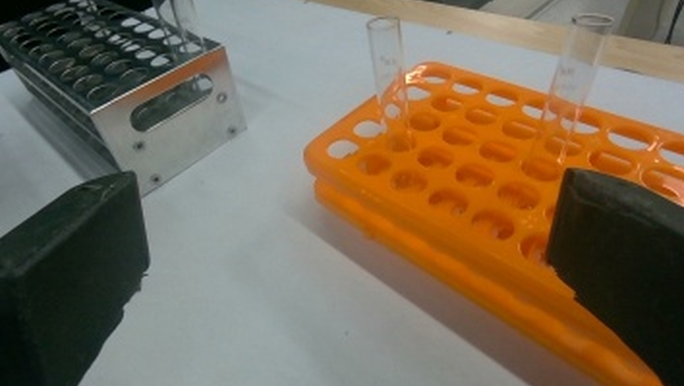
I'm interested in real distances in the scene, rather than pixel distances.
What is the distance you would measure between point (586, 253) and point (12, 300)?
0.09 meters

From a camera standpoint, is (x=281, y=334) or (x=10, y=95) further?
(x=10, y=95)

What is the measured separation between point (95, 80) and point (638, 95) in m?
0.39

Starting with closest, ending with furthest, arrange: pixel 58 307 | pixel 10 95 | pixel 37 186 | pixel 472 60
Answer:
1. pixel 58 307
2. pixel 37 186
3. pixel 472 60
4. pixel 10 95

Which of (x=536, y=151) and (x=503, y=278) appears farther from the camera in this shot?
(x=536, y=151)

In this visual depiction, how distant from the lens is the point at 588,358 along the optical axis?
0.557 ft

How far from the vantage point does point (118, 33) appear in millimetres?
321

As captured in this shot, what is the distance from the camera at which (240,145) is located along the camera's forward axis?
1.066ft

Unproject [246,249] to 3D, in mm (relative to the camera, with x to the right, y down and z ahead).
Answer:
(-58, 34, 251)

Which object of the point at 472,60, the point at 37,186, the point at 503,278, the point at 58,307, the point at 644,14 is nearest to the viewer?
the point at 58,307

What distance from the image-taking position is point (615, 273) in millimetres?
76

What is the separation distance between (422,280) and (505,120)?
0.10 metres

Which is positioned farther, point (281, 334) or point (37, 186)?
point (37, 186)

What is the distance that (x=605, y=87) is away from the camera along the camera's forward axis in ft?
1.09

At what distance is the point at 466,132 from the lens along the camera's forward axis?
234 mm

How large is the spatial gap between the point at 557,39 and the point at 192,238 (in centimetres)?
39.8

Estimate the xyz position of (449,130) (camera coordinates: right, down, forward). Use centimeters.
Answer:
(5.9, -3.5, 23.6)

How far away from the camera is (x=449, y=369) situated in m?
0.19

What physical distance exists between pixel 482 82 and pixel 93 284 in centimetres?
25.1

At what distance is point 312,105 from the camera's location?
355 millimetres

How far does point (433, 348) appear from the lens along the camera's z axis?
0.20 metres

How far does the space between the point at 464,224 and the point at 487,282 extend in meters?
0.03

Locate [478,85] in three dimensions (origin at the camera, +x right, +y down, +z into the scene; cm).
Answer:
(8.5, -6.7, 26.8)
